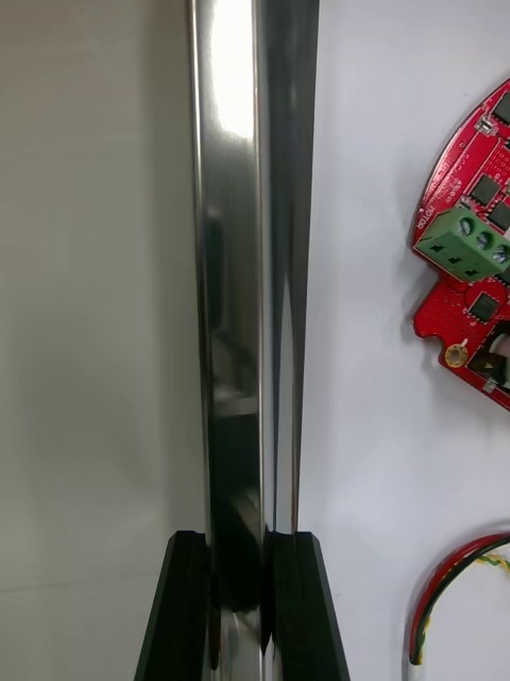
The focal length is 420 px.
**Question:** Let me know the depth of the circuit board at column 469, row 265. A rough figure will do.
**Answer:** Estimated at 10 cm.

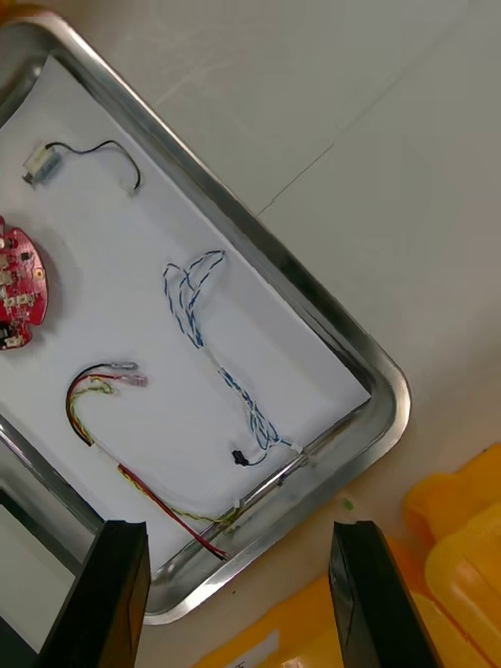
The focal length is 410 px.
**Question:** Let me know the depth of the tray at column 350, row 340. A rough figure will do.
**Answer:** Estimated at 24 cm.

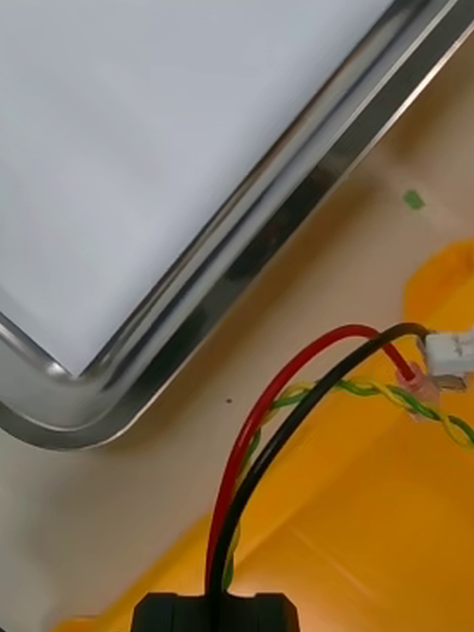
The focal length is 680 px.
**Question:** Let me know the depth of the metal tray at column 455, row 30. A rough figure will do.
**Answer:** Estimated at 21 cm.

